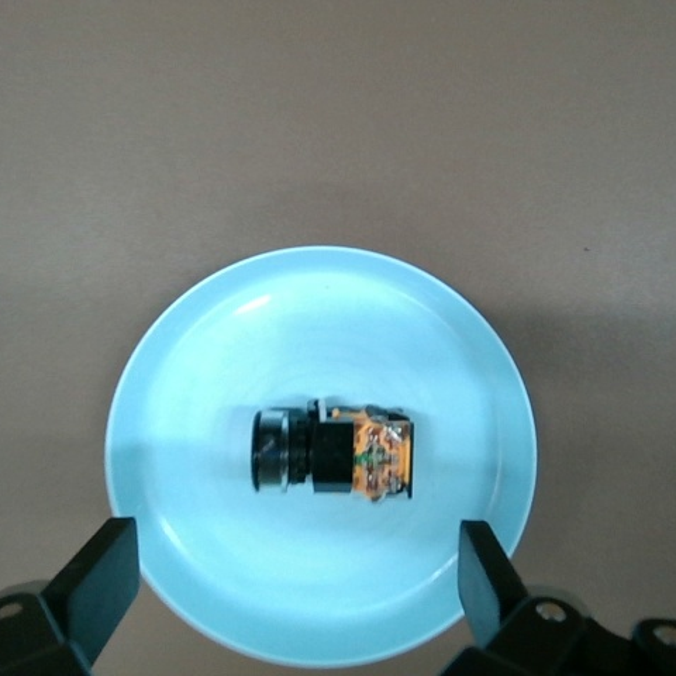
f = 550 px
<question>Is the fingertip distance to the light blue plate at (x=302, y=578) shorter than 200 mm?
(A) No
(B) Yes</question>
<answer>(B) Yes</answer>
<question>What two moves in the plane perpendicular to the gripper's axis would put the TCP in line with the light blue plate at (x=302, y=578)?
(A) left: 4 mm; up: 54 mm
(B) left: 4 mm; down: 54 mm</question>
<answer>(B) left: 4 mm; down: 54 mm</answer>
